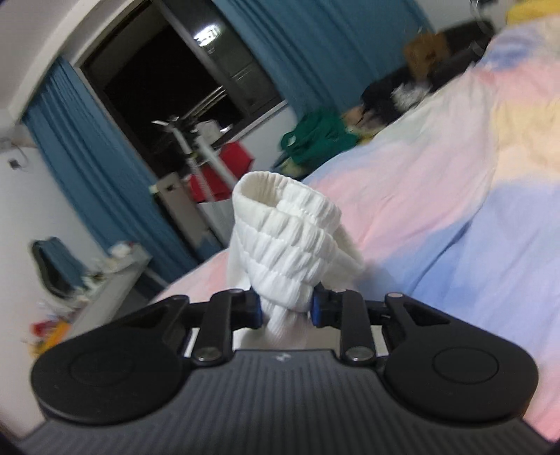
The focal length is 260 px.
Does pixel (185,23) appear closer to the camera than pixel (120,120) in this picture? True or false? True
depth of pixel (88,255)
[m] 1.85 m
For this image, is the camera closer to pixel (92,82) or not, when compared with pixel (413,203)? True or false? False
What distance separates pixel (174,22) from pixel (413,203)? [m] 2.18 m
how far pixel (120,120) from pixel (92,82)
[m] 0.54 m
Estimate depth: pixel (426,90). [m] 1.27 m
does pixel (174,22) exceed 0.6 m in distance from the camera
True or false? True
